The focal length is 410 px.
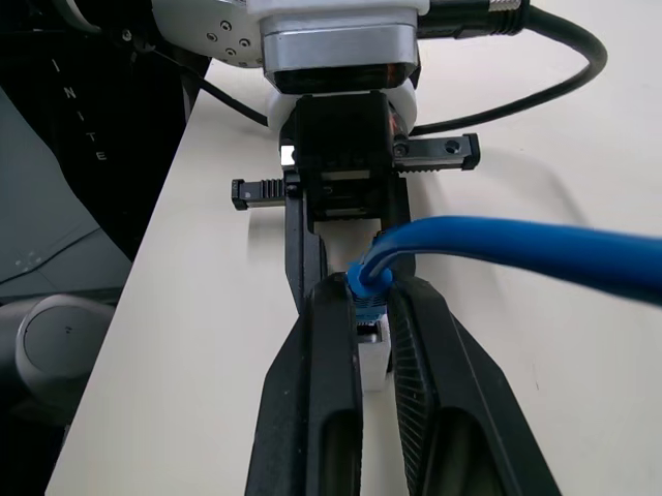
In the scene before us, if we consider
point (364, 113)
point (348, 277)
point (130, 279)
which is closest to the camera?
point (348, 277)

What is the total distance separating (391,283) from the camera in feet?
0.29

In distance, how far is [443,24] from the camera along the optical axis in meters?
0.11

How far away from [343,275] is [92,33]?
194mm

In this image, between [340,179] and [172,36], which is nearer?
[340,179]

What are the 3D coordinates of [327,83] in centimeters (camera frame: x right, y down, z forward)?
(0.0, -4.2, 10.4)

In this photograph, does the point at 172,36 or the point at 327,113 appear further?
the point at 172,36

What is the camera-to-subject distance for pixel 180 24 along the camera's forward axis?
0.19 metres

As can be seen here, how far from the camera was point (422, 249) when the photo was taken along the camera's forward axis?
0.206ft

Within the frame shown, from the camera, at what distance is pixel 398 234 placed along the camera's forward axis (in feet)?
0.22

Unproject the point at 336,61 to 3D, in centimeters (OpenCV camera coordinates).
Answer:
(0.3, -4.4, 9.6)

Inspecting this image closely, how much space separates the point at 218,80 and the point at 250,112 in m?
0.05

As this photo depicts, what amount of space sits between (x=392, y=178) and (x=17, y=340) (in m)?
0.28

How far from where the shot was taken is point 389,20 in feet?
0.31

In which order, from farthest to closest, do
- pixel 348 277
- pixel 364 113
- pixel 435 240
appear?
pixel 364 113
pixel 348 277
pixel 435 240

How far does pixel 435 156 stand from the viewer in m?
0.15

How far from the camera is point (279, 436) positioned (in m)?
0.06

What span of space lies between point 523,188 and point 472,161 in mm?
67

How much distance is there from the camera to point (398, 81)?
10.9 centimetres

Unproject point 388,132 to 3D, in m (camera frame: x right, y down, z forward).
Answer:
(0.020, -0.037, 0.133)

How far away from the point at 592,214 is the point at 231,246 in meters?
0.17

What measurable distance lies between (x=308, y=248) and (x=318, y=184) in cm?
2.3

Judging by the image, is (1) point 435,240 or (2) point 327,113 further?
(2) point 327,113
